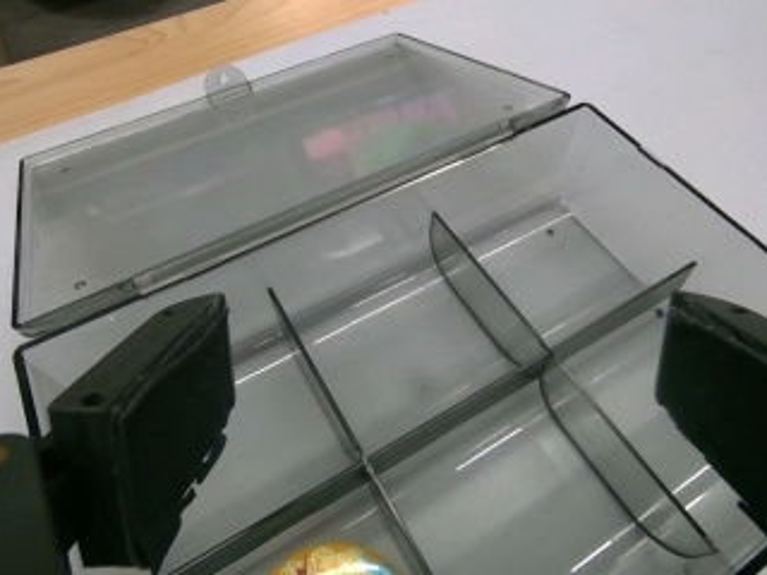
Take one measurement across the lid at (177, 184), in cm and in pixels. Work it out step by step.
Real span ≈ 18.8 cm
Endpoints: (17, 254), (464, 60)
Span in the image = √((464 − 17)² + (254 − 60)²) = 487 px
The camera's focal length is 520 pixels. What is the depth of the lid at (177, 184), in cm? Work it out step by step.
Distance = focal length × real span ÷ span in the image = 520 × 18.8 ÷ 487 = 20.1 cm
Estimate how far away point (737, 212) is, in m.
0.207
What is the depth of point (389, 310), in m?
0.178
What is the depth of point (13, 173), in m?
0.217
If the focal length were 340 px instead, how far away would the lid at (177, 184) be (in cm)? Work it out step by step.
Distance = focal length × real span ÷ span in the image = 340 × 18.8 ÷ 487 = 13.1 cm
